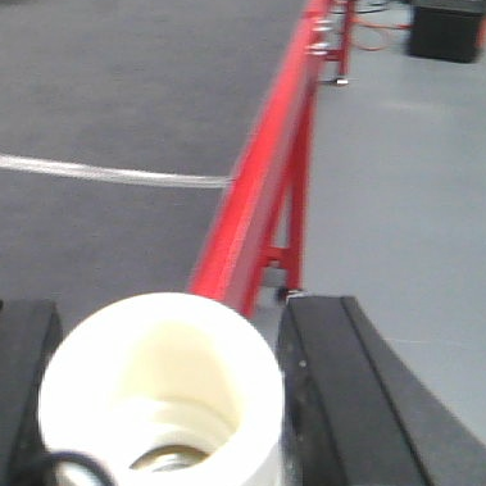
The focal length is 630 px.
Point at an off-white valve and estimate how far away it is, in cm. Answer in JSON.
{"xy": [162, 377], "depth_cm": 14.3}
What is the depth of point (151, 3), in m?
1.242
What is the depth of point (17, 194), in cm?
72.0
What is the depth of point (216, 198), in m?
0.682
